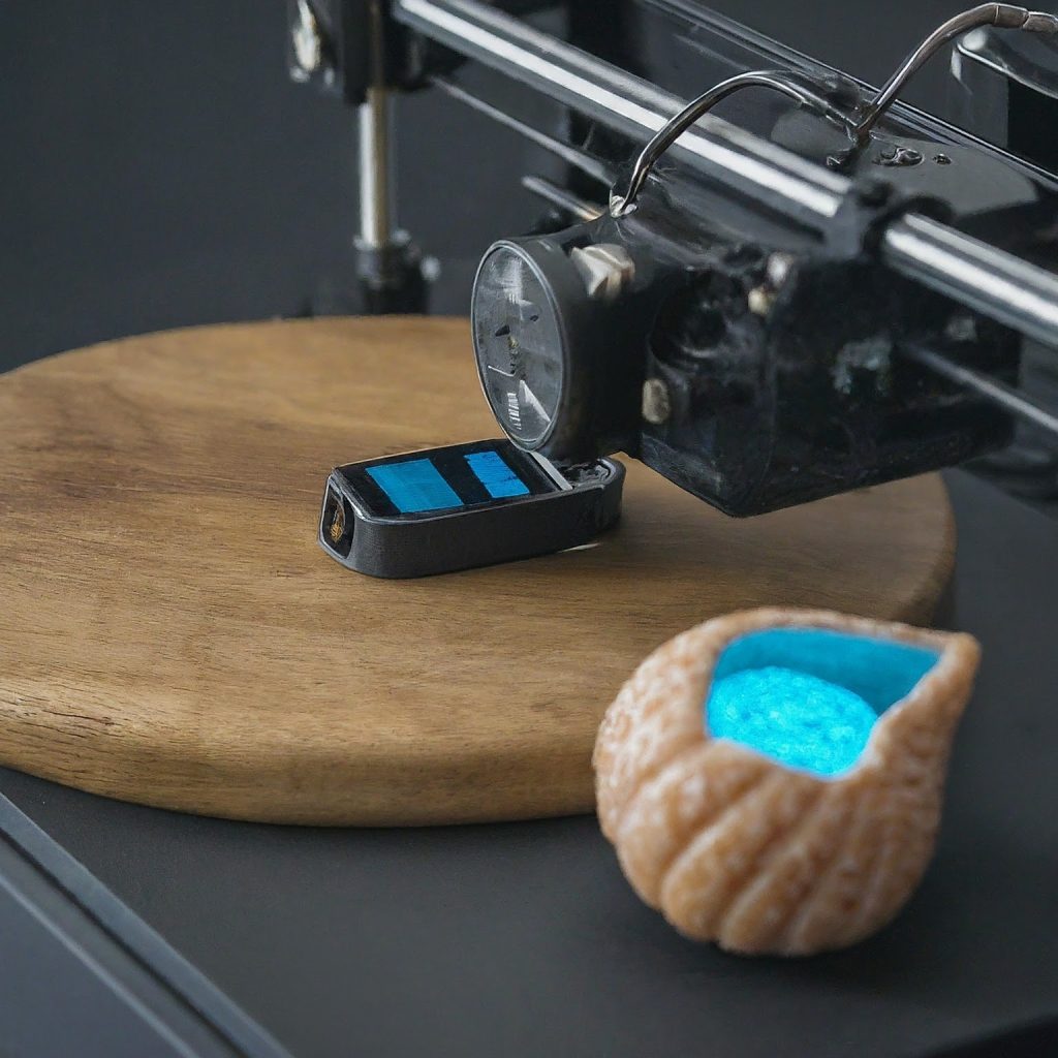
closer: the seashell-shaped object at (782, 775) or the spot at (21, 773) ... the seashell-shaped object at (782, 775)
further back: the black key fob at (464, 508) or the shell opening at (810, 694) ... the black key fob
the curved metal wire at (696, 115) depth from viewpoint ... 56.3 centimeters
